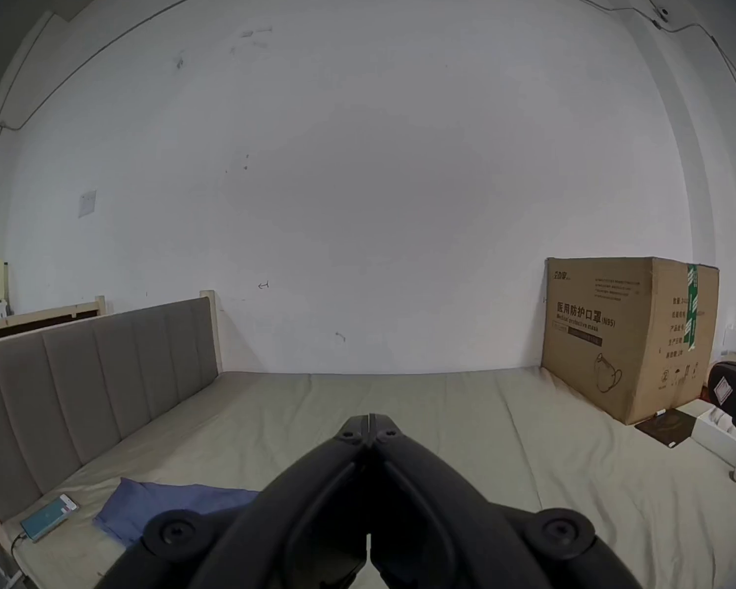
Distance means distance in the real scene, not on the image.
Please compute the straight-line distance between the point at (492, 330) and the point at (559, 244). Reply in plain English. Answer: Straight line: 516 millimeters.
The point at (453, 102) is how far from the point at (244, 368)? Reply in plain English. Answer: They're about 1564 millimeters apart.
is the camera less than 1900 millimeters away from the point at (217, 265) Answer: yes
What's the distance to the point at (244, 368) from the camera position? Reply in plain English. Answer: That's 1192 millimeters.
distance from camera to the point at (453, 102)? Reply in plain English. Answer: Maybe 1055 millimeters.
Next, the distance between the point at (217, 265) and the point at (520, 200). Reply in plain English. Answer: Straight line: 1392 millimeters.
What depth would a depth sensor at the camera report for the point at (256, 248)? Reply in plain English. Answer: 1149 millimeters from the camera.
